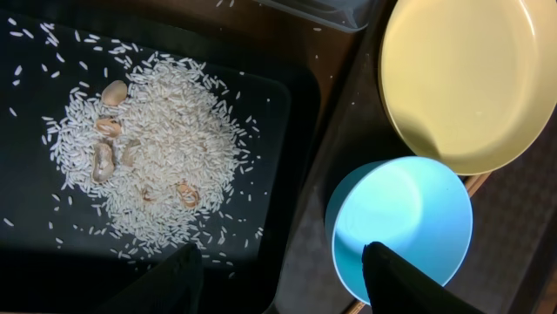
Prompt: What is the fingertip distance to the black tray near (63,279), in cm? Digits only.
Response: 19.3

Prompt: how far left or right do the fingers have to go to be in line with the light blue bowl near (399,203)
Give it in cm.
Response: right by 10.8

Prompt: Distance the end effector must still advance to draw even with the light blue bowl, in cm? Digits only.
Response: 14.2

